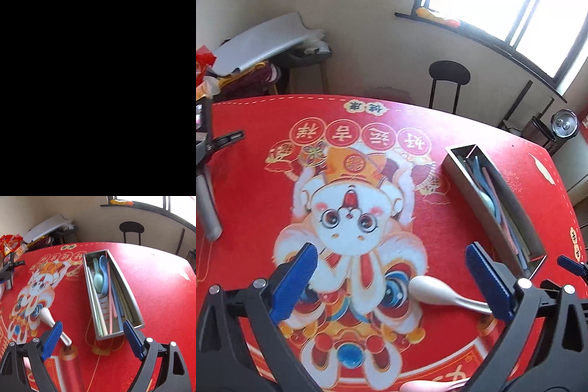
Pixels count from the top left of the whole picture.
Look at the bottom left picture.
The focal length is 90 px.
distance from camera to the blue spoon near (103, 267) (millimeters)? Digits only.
294
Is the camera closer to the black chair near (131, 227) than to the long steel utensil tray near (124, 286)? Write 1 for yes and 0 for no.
0
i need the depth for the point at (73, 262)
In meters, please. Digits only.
0.363
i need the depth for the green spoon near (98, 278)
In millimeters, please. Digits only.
268
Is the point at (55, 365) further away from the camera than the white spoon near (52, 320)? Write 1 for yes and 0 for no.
0
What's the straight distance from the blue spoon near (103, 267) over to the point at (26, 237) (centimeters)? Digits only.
98.5
